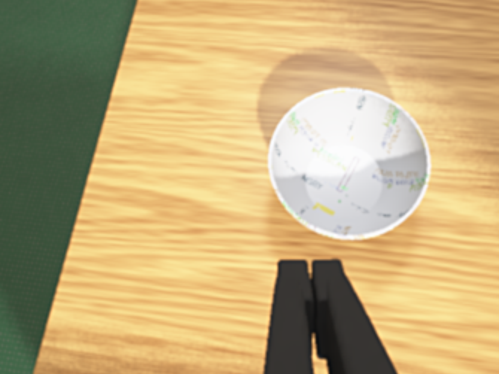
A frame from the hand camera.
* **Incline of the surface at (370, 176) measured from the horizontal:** 0°
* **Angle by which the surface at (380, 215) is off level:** 54°
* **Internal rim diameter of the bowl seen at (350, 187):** 104 mm
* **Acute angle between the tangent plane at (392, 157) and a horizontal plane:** 53°
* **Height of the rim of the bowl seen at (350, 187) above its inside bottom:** 48 mm
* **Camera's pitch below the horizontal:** 71°
